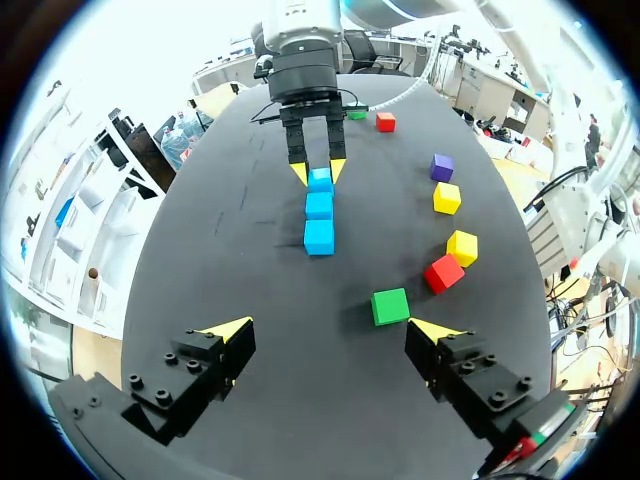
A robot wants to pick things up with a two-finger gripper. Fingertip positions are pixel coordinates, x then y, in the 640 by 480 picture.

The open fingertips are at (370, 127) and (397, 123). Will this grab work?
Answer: Yes

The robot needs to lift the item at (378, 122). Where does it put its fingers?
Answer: [[371, 125], [397, 125]]

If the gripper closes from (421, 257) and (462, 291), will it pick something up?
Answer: Yes

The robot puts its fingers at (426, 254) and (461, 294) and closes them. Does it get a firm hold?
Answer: Yes

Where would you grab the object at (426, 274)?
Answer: [[432, 250], [446, 306]]

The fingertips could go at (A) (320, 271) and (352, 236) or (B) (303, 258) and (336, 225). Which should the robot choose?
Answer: B

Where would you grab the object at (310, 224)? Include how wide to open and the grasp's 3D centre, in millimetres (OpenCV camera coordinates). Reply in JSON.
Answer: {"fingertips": [[298, 242], [343, 240]], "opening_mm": 53, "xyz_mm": [-10, -3, 248]}

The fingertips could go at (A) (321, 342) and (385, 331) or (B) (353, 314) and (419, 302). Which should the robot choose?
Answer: B

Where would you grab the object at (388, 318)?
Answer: [[362, 314], [411, 304]]

